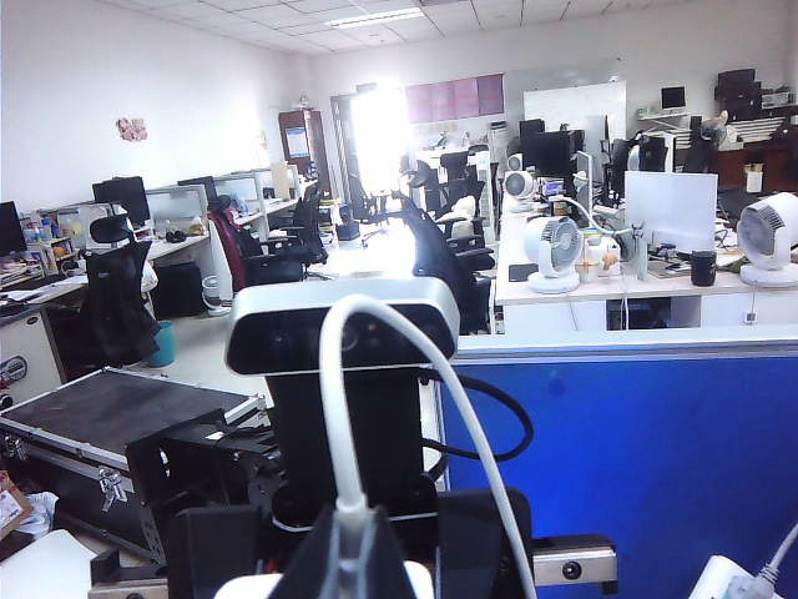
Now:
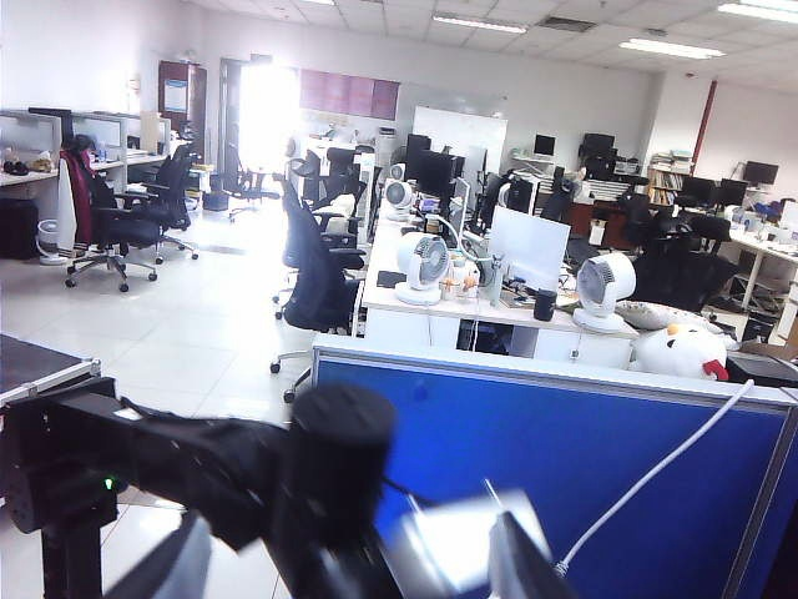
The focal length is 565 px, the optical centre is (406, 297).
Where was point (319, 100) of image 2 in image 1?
[427, 112]
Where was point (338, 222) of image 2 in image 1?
[462, 226]
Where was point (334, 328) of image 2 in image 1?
[474, 332]
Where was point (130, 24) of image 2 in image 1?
[247, 87]
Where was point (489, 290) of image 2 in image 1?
[634, 263]
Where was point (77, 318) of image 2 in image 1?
hidden
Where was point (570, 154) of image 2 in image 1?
[705, 99]
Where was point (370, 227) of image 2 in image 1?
[497, 225]
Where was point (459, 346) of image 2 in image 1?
[610, 329]
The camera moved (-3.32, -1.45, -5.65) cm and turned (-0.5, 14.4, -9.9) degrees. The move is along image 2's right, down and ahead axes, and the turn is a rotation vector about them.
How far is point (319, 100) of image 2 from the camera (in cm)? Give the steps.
Same point in image 1: (427, 112)
Lens distortion: small
Corrected for the turn = (427, 112) rotated by (0.5, -14.4, 9.9) degrees = (317, 98)
Shift in x = 317 - 319 = -2 px, too small to triangulate
Depth ≈ 614.6 cm
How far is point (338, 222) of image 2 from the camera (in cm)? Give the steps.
Same point in image 1: (462, 226)
Lens distortion: small
Corrected for the turn = (462, 226) rotated by (0.5, -14.4, 9.9) degrees = (332, 219)
Shift in x = 332 - 338 = -6 px, too small to triangulate
Depth ≈ 378.1 cm
